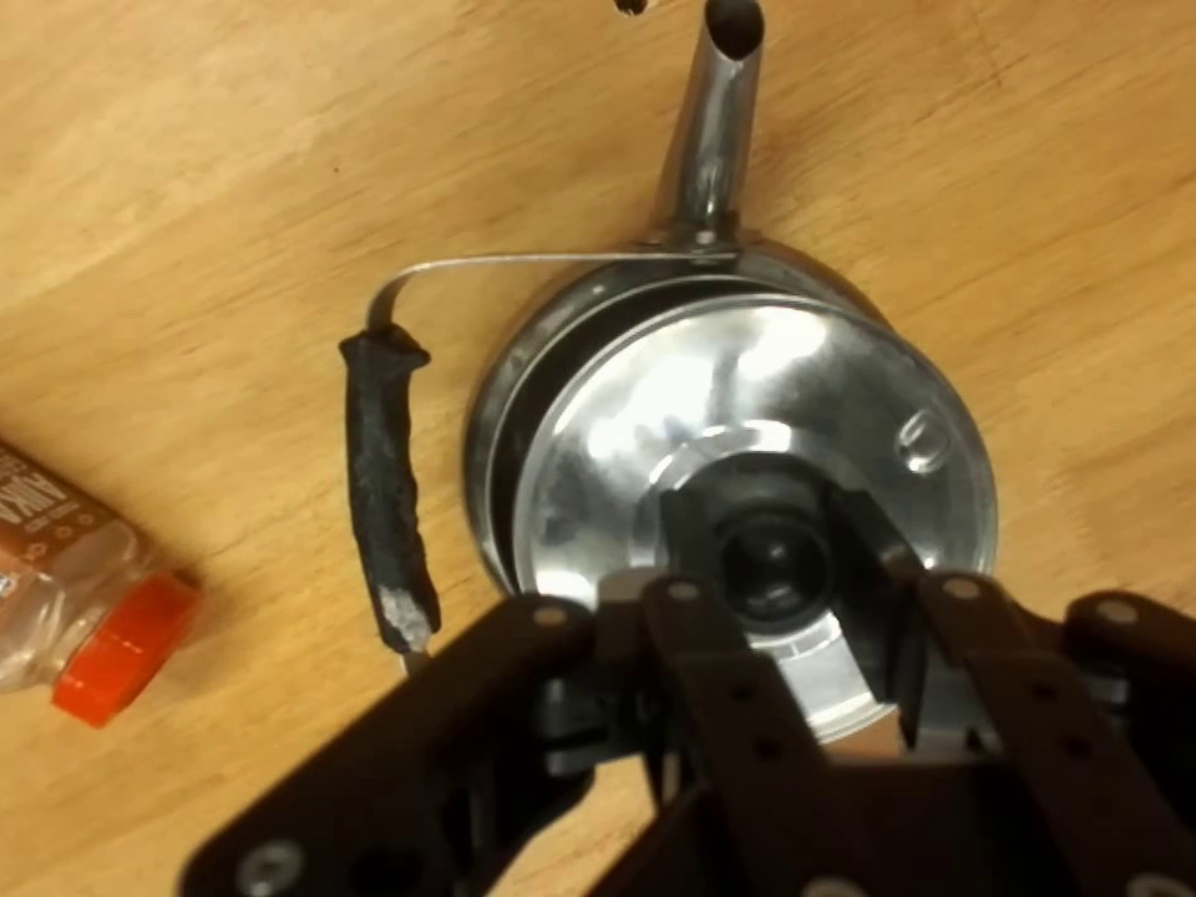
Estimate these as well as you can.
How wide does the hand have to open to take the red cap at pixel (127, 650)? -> Approximately 18 mm.
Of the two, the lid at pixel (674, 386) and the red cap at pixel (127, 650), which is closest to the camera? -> The lid, it seems.
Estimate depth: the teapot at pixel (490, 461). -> Looks like 190 mm.
